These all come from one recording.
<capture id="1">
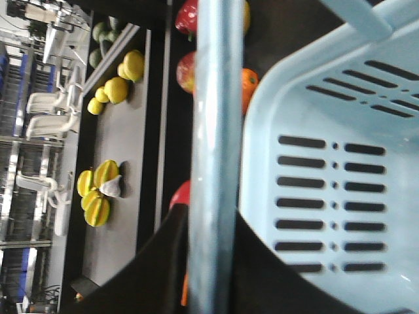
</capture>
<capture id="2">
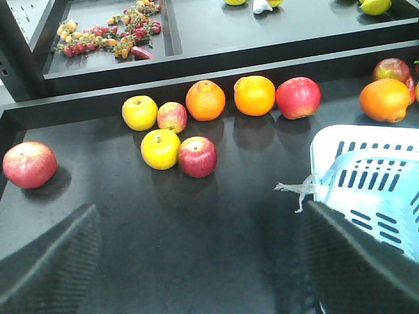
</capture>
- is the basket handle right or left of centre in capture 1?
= right
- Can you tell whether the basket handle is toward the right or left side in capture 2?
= right
